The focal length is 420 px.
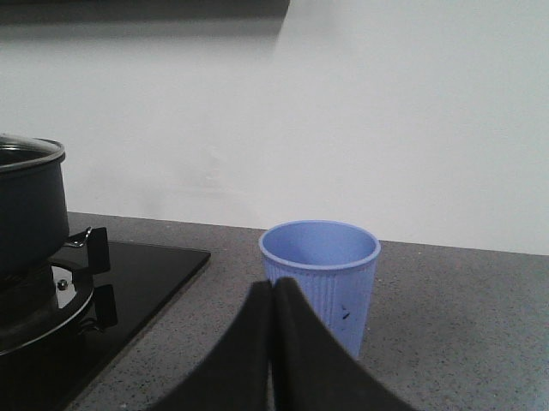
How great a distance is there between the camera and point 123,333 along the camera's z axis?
0.360 m

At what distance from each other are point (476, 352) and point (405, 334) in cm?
5.6

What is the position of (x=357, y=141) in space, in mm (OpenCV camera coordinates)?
(103, -71, 542)

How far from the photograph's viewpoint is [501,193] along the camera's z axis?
51.9 cm

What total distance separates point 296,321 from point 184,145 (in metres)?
0.537

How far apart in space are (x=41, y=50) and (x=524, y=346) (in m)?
0.680

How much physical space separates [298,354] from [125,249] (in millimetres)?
488

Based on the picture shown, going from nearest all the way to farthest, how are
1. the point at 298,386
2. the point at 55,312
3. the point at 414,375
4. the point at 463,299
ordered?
the point at 298,386 < the point at 414,375 < the point at 55,312 < the point at 463,299

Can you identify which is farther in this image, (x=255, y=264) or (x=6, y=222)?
(x=255, y=264)

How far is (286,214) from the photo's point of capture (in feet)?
1.938

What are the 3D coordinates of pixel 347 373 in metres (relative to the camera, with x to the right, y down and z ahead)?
(0.011, 0.028, 0.066)

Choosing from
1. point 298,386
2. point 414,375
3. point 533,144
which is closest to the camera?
point 298,386

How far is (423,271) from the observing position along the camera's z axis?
1.559 ft

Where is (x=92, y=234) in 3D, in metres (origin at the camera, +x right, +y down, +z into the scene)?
(-0.188, 0.038, 0.428)

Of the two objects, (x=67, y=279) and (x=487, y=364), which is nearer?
(x=487, y=364)

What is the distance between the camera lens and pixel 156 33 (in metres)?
0.561

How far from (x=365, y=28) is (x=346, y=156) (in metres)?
0.155

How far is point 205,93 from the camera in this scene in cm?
56.8

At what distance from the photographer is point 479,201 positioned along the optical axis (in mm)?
527

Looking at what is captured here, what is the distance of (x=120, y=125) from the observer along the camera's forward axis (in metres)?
0.606

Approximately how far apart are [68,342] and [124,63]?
38.3cm

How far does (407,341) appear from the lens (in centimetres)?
35.7

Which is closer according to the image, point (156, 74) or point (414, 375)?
point (414, 375)
